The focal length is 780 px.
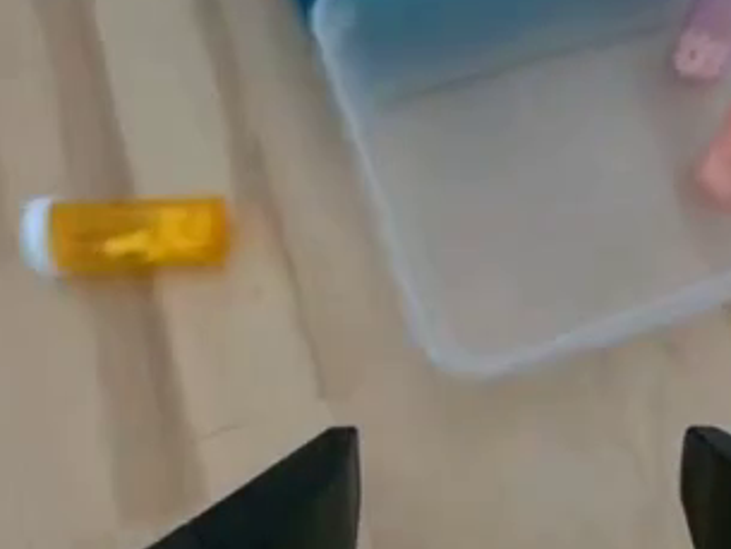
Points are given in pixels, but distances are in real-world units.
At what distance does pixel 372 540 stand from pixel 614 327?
10.8 cm

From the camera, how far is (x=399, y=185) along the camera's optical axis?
285 mm

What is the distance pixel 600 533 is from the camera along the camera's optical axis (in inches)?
9.47

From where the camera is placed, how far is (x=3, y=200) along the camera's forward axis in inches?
11.62

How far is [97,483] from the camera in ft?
0.853

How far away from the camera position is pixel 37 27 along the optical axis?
12.51 inches

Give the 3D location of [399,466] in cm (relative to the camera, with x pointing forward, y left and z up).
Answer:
(25.3, -1.2, -6.3)

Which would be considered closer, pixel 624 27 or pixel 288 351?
pixel 288 351

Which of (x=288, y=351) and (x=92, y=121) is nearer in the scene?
(x=288, y=351)

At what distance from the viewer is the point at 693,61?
11.08 inches

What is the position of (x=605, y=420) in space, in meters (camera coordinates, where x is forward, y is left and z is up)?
(0.252, -0.081, -0.049)

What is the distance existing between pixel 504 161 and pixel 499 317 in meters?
0.059

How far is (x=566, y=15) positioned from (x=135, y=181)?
0.169 m

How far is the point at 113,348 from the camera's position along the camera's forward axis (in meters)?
0.274

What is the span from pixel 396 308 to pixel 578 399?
2.75 inches

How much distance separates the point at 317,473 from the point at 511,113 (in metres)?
0.228

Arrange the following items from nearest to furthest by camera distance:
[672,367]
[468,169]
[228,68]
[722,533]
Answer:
[722,533] < [672,367] < [468,169] < [228,68]

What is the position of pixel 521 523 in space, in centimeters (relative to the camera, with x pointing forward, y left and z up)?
(24.4, -5.1, -8.1)

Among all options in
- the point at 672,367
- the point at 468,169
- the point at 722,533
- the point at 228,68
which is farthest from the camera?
the point at 228,68

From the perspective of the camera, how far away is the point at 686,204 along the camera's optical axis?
273 mm

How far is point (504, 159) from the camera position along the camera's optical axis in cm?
28.5

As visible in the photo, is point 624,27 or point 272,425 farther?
point 624,27

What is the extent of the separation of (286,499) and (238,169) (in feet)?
0.734
